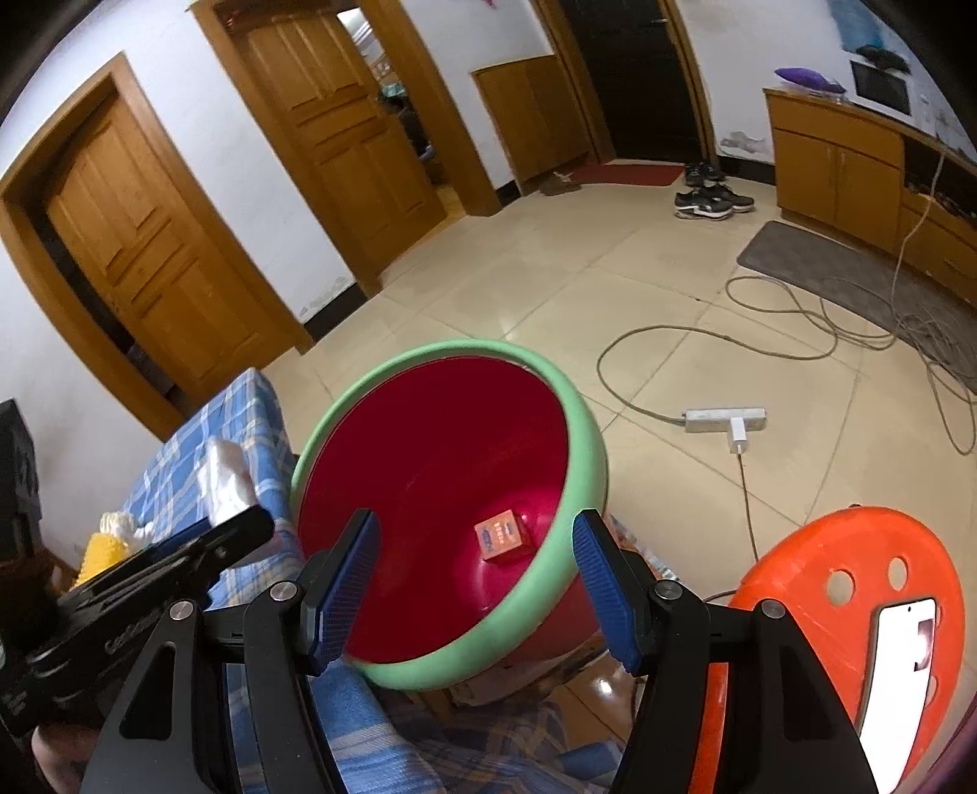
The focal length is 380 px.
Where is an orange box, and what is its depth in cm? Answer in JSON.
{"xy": [500, 535], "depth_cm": 39.9}
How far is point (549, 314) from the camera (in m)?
1.18
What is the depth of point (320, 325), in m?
1.75
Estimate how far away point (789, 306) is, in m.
0.79
